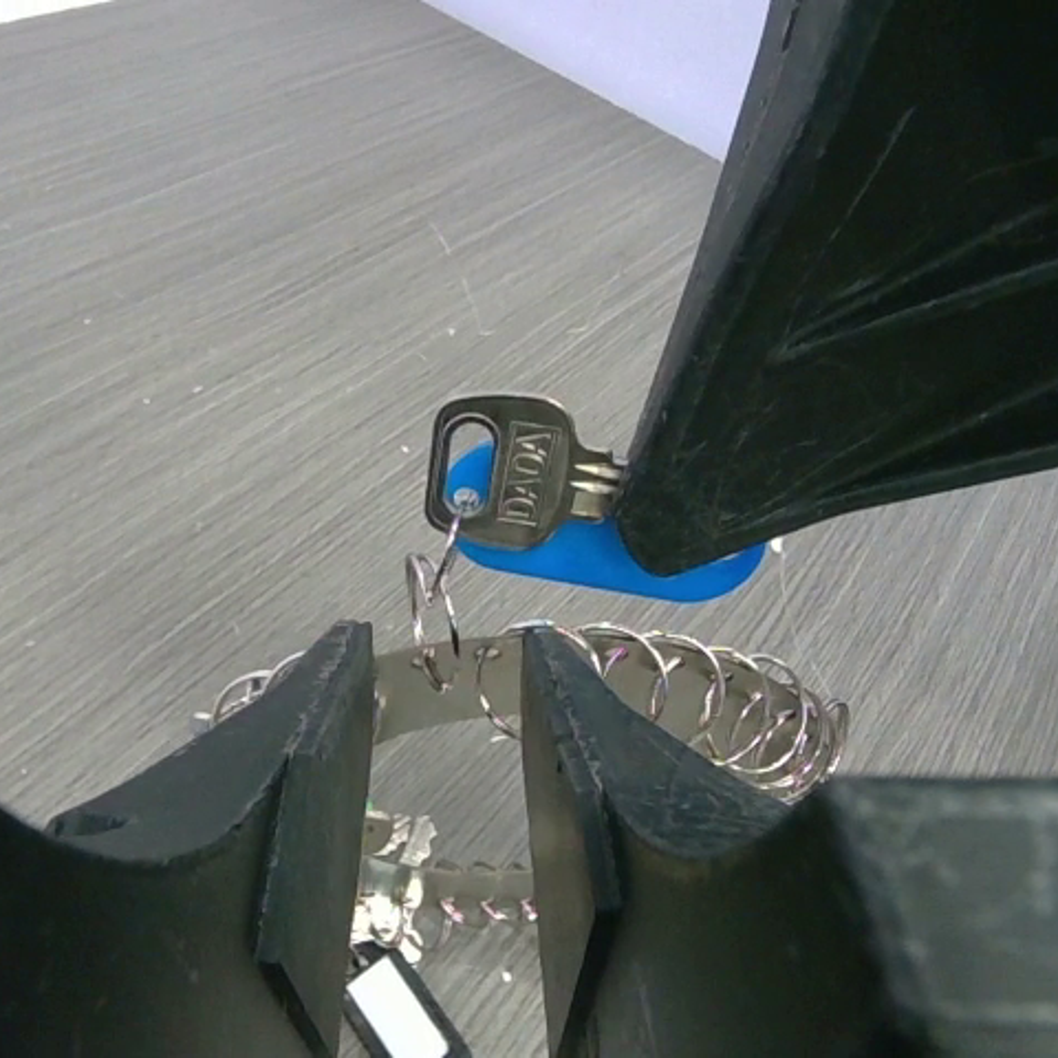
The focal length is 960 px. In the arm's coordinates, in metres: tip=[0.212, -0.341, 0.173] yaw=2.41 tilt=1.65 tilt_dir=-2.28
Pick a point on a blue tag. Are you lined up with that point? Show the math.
Blue tag: at (580, 560)
Spot straight below the gripper: (347, 998)
Error right in the picture ≈ 0.017 m
Error up in the picture ≈ 0.005 m
Picture right, in the arm's axes = (cos(yaw), sin(yaw)) = (cos(2.41), sin(2.41)) = (-0.744, 0.668)
Picture up, in the arm's axes = (-sin(yaw), cos(yaw)) = (-0.668, -0.744)
Move = error right · picture right + error up · picture up = 0.017 · (-0.744, 0.668) + 0.005 · (-0.668, -0.744) = (-0.016, 0.008) m
New position = tip + move = (0.212, -0.341) + (-0.016, 0.008) = (0.196, -0.333) m
Length of the move = √((-0.016)² + 0.008²) = 0.018 m
Lined up (within 0.02 m)? 0.018 < 0.02, so yes
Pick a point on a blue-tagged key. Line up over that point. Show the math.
Blue-tagged key: at (527, 490)
Spot straight below the gripper: (347, 998)
Error right in the picture ≈ 0.007 m
Error up in the picture ≈ 0.007 m
Picture right, in the arm's axes = (cos(yaw), sin(yaw)) = (cos(2.41), sin(2.41)) = (-0.744, 0.668)
Picture up, in the arm's axes = (-sin(yaw), cos(yaw)) = (-0.668, -0.744)
Move = error right · picture right + error up · picture up = 0.007 · (-0.744, 0.668) + 0.007 · (-0.668, -0.744) = (-0.010, -0.001) m
New position = tip + move = (0.212, -0.341) + (-0.010, -0.001) = (0.202, -0.342) m
Length of the move = √((-0.010)² + (-0.001)²) = 0.010 m
Lined up already (within 0.02 m)? 0.010 < 0.02, so yes
